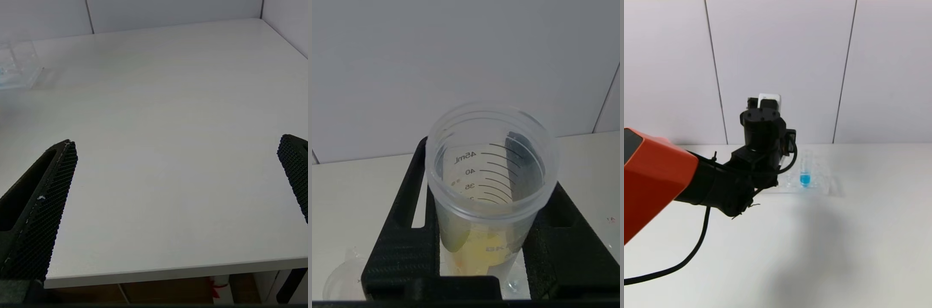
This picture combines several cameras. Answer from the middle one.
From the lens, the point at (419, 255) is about 7.1cm away.
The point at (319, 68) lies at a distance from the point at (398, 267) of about 28.5cm.
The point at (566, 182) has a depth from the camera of 35.4cm.
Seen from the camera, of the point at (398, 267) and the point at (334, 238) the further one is the point at (334, 238).
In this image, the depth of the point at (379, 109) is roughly 33.3cm.
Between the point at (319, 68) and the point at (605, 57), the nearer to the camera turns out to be the point at (319, 68).
